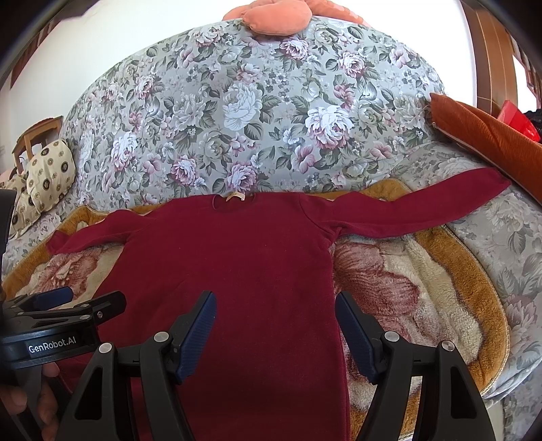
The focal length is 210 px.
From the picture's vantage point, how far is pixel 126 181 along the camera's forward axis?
0.492 metres

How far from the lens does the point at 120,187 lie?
1.633ft

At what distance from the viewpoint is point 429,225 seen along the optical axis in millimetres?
266

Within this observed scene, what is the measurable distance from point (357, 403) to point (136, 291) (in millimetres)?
290

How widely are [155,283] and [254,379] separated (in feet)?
0.596

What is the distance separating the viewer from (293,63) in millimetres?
392

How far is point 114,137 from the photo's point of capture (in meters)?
0.465

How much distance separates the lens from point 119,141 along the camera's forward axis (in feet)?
1.545

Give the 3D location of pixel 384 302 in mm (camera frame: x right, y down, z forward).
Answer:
(127, 70, 206)

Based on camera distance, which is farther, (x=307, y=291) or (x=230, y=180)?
(x=230, y=180)

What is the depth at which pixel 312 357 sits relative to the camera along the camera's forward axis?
6.49 inches

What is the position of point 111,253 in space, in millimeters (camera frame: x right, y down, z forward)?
(-326, 25, 331)

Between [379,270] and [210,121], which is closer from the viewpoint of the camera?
[379,270]

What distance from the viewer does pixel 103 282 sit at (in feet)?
0.826

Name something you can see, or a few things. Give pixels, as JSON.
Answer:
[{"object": "orange cushion", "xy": [488, 142]}]

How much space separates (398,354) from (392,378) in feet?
0.043

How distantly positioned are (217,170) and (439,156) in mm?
541

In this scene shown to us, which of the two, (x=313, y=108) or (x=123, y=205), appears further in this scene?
(x=123, y=205)
